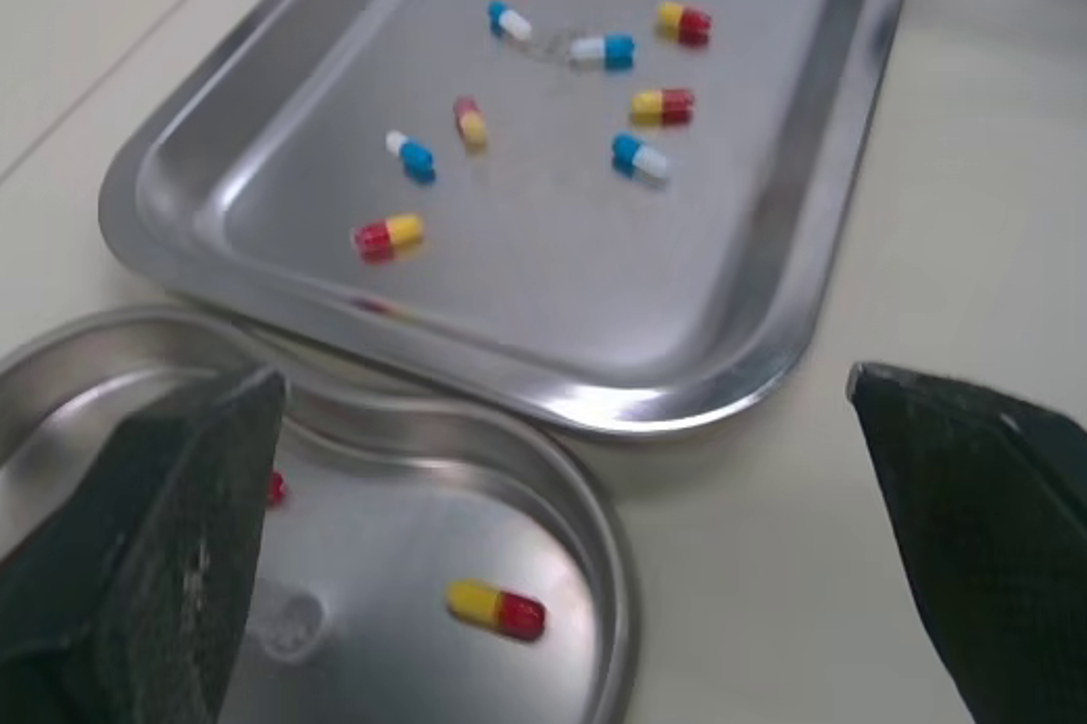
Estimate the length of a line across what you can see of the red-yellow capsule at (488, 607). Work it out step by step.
True size ≈ 2.2 cm
Edge pixels: (448, 594), (545, 626)
Size in the image = √((545 - 448)² + (626 - 594)²) = 102 px
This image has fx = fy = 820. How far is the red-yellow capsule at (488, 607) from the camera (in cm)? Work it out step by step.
Depth = focal length · true size / size in the image = 820 · 2.2 / 102 = 17.7 cm
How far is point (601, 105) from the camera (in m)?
0.28
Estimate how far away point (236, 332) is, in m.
0.21
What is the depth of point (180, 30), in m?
0.33
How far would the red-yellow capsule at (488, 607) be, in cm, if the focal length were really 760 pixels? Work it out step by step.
Depth = focal length · true size / size in the image = 760 · 2.2 / 102 = 16.4 cm
